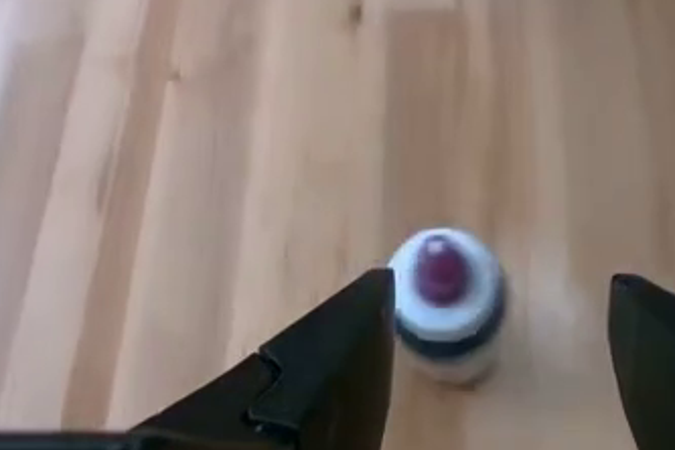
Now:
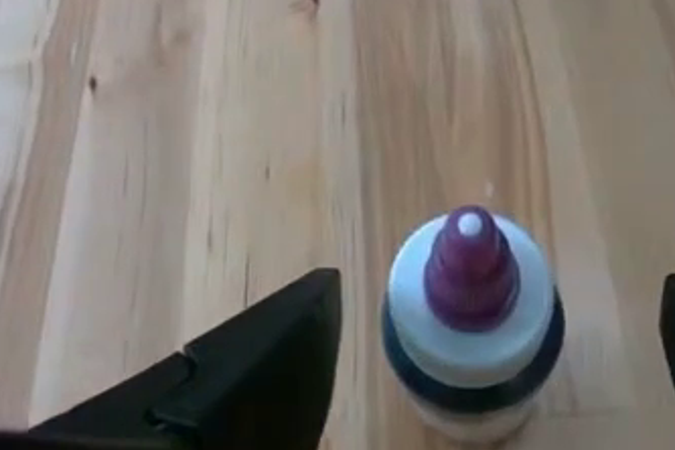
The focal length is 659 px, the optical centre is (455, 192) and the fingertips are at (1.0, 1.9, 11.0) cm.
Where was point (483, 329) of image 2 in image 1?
[449, 305]
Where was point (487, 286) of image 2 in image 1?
[456, 283]
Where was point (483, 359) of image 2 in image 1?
[451, 323]
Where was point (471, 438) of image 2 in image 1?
[444, 379]
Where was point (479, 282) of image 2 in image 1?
[447, 280]
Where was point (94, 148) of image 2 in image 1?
[174, 131]
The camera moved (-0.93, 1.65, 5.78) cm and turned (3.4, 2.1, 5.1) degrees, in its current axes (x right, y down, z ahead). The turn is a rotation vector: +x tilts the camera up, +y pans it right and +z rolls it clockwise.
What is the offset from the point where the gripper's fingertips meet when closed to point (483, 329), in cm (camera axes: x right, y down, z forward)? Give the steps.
Match in image 1: (449, 305)
Lens distortion: small
With the camera's turn undone = (449, 305) rotated by (-3.4, -2.1, -5.1) degrees = (437, 347)
Disparity in x = 437 − 483 = -46 px
Pixels from centre = 437 − 455 = -18 px
Depth = (focal length × move right − pixels from centre × move ahead) / disparity = (659 × (-0.93) − (-18) × 5.78) / (-46) = (-612.87 − (-104.04)) / (-46) = -508.83 / (-46) = 11.1 cm
Right of the camera = (x − centre x) × depth / focal length = (483 − 455) × 11.1 / 659 = 0.5 cm
Down from the camera = (y − centre y) × depth / focal length = (329 − 192) × 11.1 / 659 = 2.3 cm
From the fingertips = (right, down, depth) − fingertips = (0.5, 2.3, 11.1) − (1.0, 1.9, 11.0) = (-0.5, 0.4, 0.1) cm
Between the fingers? yes
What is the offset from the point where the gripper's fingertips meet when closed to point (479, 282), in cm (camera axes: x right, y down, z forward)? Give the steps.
Match in image 1: (447, 280)
Lens distortion: small
With the camera's turn undone = (447, 280) rotated by (-3.4, -2.1, -5.1) degrees = (432, 322)
Disparity in x = 432 − 479 = -47 px
Pixels from centre = 432 − 455 = -23 px
Depth = (focal length × move right − pixels from centre × move ahead) / disparity = (659 × (-0.93) − (-23) × 5.78) / (-47) = (-612.87 − (-132.94)) / (-47) = -479.93 / (-47) = 10.2 cm
Right of the camera = (x − centre x) × depth / focal length = (479 − 455) × 10.2 / 659 = 0.4 cm
Down from the camera = (y − centre y) × depth / focal length = (282 − 192) × 10.2 / 659 = 1.4 cm
From the fingertips = (right, down, depth) − fingertips = (0.4, 1.4, 10.2) − (1.0, 1.9, 11.0) = (-0.6, -0.5, -0.8) cm
Between the fingers? yes
